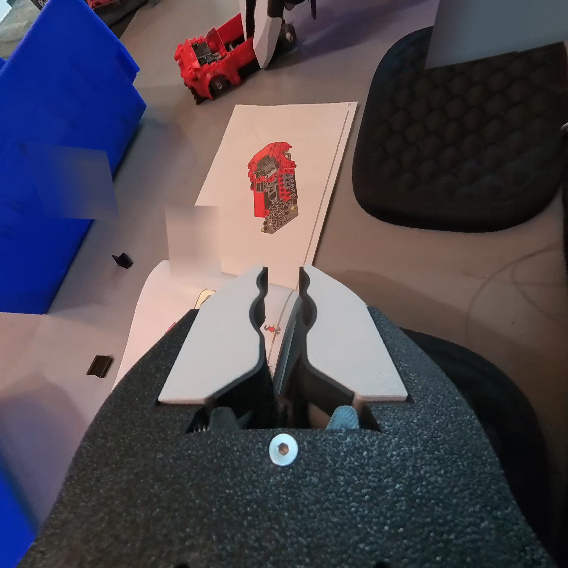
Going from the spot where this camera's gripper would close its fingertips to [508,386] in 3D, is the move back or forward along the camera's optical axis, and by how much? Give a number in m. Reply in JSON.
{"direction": "back", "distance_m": 0.027}

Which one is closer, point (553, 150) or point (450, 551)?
point (450, 551)

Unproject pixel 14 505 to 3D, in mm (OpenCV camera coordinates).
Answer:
(-194, 159, 171)

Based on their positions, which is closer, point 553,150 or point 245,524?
point 245,524

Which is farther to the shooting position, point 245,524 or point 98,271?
point 98,271

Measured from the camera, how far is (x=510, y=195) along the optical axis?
14.2cm

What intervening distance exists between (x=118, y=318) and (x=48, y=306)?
90 mm

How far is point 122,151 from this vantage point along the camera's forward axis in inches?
10.77

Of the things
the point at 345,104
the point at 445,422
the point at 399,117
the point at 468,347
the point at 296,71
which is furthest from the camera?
the point at 296,71

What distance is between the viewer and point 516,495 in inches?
4.03

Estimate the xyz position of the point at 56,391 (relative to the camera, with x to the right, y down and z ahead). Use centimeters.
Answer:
(-19.4, 9.2, 20.4)

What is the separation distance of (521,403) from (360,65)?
0.295 metres

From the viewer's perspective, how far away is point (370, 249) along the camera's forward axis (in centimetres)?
17.2

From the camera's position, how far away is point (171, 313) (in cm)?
18.6

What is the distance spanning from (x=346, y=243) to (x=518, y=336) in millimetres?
114

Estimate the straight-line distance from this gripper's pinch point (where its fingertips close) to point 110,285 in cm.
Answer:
18.5

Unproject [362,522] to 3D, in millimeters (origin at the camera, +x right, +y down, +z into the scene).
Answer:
(13, 40, 40)

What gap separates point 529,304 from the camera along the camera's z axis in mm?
138

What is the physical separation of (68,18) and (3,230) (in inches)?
7.38

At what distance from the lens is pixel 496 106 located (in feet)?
0.523

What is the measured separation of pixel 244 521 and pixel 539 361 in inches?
6.66

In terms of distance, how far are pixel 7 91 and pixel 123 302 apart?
17.7cm

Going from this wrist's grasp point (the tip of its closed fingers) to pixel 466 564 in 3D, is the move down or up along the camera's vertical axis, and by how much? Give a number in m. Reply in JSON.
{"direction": "down", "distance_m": 0.052}

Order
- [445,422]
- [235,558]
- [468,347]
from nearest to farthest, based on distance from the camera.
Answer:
[235,558]
[445,422]
[468,347]

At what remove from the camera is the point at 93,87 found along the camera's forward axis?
232mm

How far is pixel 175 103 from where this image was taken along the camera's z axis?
11.49 inches

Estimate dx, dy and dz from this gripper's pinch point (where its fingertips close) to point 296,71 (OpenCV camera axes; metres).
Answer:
(0.014, -0.215, 0.107)
